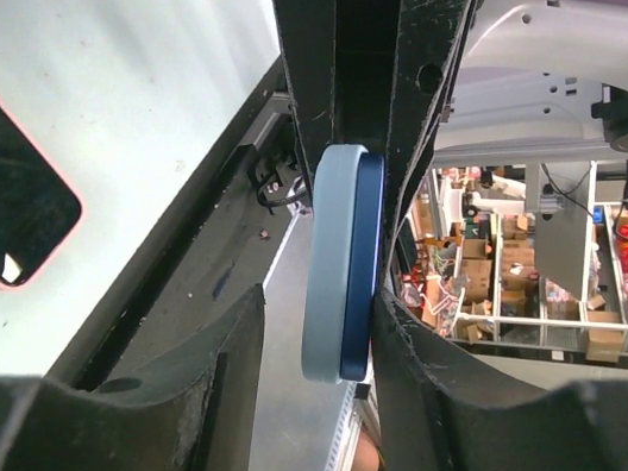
- the spot at 356,233 range from camera (m): 0.137
- depth separation the spot at 196,312 to the spot at 516,305 (m): 3.745
- the spot at 447,68 depth from viewpoint (m): 0.151
- the spot at 52,276 distance to camera (m): 0.297
- spatial distance the spot at 412,349 to the spot at 516,305 (m): 4.506
- the spot at 412,349 camera range (m): 0.092
